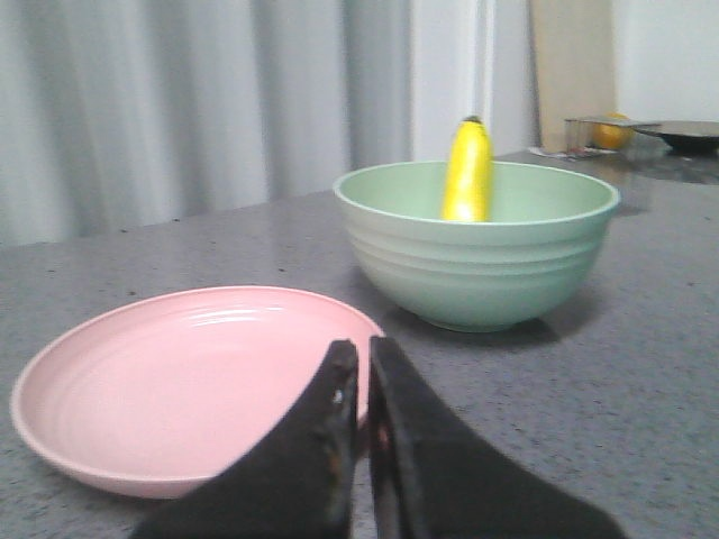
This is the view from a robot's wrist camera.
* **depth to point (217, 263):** 20.8 inches.
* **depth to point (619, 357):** 14.2 inches.
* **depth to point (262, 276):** 19.5 inches.
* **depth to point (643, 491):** 9.9 inches.
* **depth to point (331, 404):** 3.3 inches.
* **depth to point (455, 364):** 13.9 inches.
